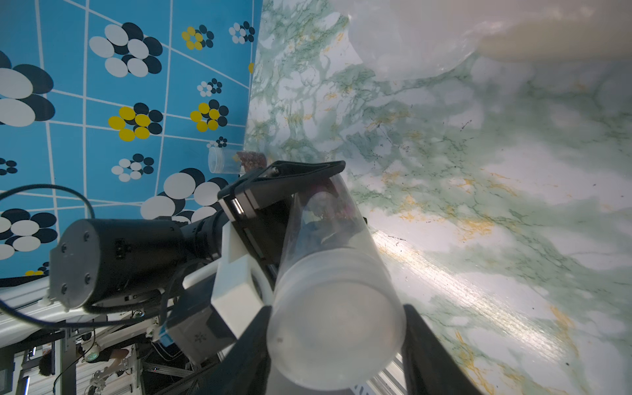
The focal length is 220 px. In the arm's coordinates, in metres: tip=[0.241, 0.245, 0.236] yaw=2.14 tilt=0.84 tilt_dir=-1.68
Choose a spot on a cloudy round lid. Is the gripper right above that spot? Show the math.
Cloudy round lid: at (328, 341)
Going straight down, the gripper lands at: (329, 318)
Gap right in the image ≈ 0.009 m
Gap up in the image ≈ -0.001 m
Image right, in the arm's axes = (cos(yaw), sin(yaw)) = (cos(2.14), sin(2.14)) = (-0.539, 0.842)
Image up, in the arm's axes = (-sin(yaw), cos(yaw)) = (-0.842, -0.539)
Move = gap right × image right + gap up × image up = 0.009 × (-0.539, 0.842) + (-0.001) × (-0.842, -0.539) = (-0.004, 0.008) m
Target = tip + move = (0.241, 0.245) + (-0.004, 0.008) = (0.237, 0.253) m
Distance to move = √((-0.004)² + 0.008²) = 0.009 m
Lined up (within 0.02 m)? 0.009 < 0.02, so yes
